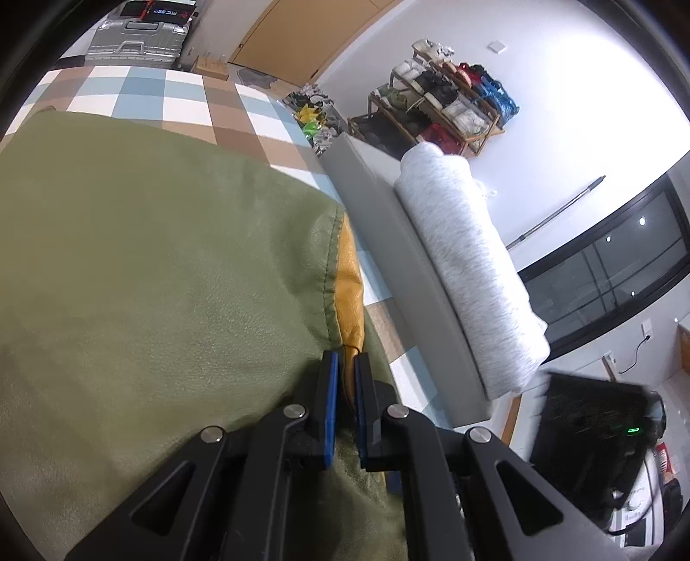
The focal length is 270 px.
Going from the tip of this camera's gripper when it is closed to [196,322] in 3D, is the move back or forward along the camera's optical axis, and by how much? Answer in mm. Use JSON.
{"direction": "back", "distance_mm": 34}

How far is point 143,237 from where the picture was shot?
9.2 centimetres

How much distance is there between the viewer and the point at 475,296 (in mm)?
265

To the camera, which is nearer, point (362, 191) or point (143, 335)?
point (143, 335)

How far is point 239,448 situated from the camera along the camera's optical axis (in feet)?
0.208

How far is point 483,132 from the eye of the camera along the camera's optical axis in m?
0.953

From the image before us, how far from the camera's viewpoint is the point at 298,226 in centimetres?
15.8

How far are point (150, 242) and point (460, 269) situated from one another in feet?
0.919

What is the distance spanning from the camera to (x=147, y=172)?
0.106m

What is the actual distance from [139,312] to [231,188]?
0.314 ft

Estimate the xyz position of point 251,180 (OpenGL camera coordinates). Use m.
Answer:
(-0.064, 0.075, -0.155)

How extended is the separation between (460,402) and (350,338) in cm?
21.8

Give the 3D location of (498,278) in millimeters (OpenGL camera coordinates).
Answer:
(160, 16, -250)

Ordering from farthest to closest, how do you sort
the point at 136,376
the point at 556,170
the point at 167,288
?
the point at 556,170 > the point at 167,288 > the point at 136,376

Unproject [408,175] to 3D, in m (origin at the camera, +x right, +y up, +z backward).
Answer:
(0.076, 0.151, -0.308)

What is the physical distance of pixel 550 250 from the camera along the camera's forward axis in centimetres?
110.0

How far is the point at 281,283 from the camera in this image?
13.6 centimetres

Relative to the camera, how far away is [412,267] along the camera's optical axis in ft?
0.984

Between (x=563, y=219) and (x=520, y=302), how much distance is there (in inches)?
50.21

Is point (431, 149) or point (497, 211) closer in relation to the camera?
point (431, 149)

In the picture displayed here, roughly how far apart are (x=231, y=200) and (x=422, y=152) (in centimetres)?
26.7

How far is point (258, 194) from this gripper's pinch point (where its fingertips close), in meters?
0.116

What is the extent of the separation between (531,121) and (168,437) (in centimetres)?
169.1

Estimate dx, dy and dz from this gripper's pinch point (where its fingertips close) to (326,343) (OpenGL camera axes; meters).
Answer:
(-0.011, 0.009, -0.004)

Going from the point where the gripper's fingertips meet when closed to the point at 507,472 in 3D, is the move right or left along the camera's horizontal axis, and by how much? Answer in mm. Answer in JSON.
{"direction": "right", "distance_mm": 42}

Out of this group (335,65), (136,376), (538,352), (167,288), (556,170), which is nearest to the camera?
(136,376)
